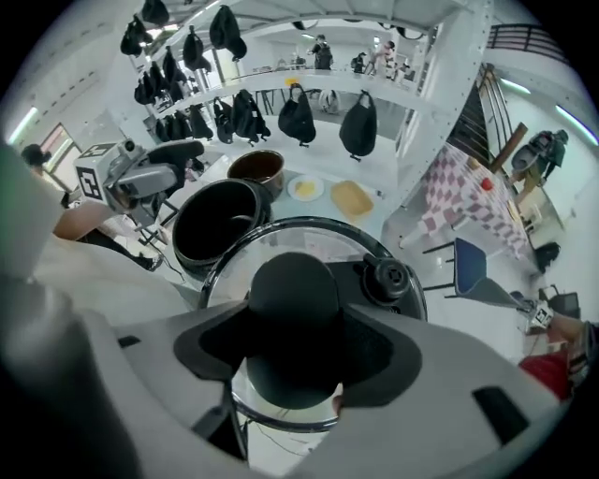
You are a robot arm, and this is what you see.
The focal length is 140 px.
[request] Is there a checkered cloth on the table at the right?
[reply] Yes, there is.
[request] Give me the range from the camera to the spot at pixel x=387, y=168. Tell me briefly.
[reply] About 26.8 in from the camera.
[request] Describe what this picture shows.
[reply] A gripper holds a round, clear lid with a dark rim near two dark pots, a plate and a tan board on a table, with black bags or caps hanging on a white rack behind and a table with a checkered cloth to the right.
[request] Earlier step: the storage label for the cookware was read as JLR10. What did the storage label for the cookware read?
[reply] The storage label read JLR10.
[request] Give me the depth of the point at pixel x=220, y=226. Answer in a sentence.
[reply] I'd estimate 14.8 in.
